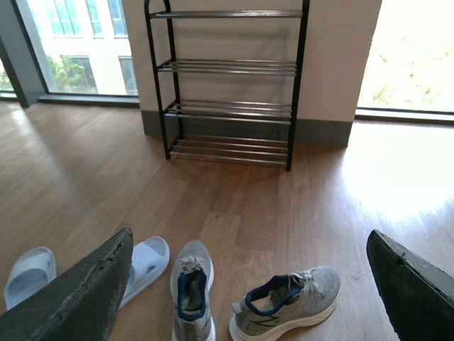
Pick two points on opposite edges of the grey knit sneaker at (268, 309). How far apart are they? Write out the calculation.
Real span ~ 25.7 cm
Endpoints: (229, 325), (339, 282)
Span in the image = sqrt((339 - 229)**2 + (325 - 282)**2) = 118 px
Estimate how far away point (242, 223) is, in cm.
85.4
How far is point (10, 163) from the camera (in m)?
1.158
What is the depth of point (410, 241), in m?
0.785
